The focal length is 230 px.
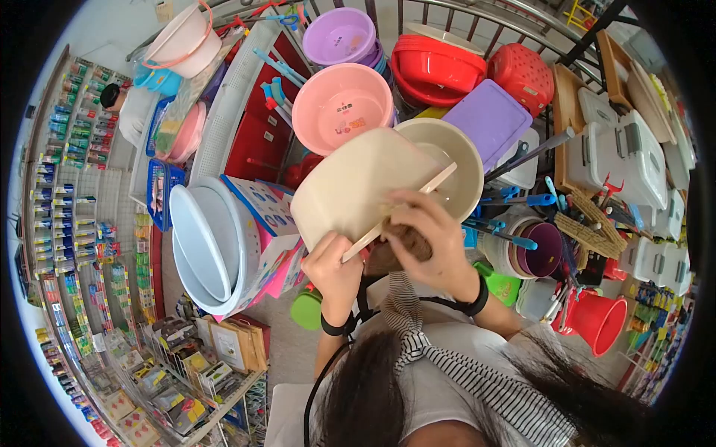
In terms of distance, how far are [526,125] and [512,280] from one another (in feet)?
2.752

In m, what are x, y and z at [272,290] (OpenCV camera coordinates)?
(-0.369, 0.307, 0.930)

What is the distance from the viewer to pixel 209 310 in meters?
0.532

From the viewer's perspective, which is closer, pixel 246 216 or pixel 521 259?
pixel 246 216

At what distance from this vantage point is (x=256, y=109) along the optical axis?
0.951 meters

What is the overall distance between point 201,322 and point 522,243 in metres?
1.834

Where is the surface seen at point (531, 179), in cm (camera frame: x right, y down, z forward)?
(83.0, -19.4, 83.4)

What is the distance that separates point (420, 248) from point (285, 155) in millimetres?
1363

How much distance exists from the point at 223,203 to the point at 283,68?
0.552m

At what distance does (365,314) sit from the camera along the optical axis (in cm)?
42.6

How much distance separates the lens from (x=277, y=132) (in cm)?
120.0

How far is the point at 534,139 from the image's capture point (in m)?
0.744

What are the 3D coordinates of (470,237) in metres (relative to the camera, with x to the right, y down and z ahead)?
(0.695, 0.102, 1.261)

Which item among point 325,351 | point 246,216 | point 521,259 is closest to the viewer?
point 325,351

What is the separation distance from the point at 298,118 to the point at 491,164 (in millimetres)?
696

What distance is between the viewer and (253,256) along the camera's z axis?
0.554m

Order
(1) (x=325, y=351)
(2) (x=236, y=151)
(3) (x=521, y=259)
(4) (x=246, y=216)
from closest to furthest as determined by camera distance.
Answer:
(1) (x=325, y=351)
(4) (x=246, y=216)
(3) (x=521, y=259)
(2) (x=236, y=151)

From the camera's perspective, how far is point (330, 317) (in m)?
0.297

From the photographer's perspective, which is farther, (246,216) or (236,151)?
(236,151)

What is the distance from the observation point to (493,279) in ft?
3.474

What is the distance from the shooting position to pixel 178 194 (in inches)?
17.57

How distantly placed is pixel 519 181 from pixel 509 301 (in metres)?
0.678
